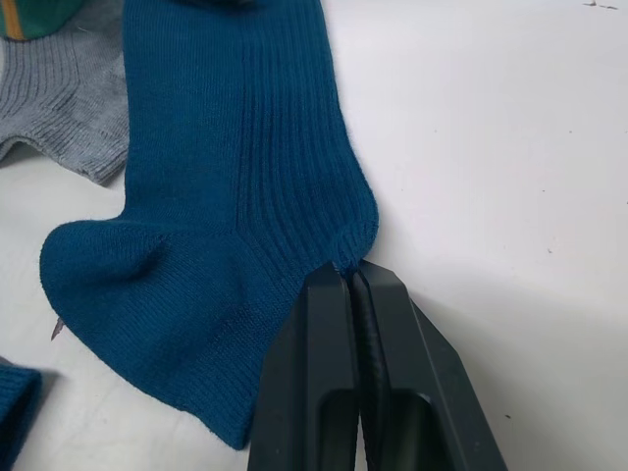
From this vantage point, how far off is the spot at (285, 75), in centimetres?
13.6 centimetres, roughly.
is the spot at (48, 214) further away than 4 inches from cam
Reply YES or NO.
YES
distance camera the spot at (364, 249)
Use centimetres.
The camera is 9.7 centimetres from the spot at (364, 249).
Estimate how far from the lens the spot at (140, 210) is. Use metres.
Roughly 0.117 metres.
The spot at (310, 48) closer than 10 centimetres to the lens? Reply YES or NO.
NO
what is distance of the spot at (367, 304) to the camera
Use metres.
The camera is 0.074 metres from the spot at (367, 304).
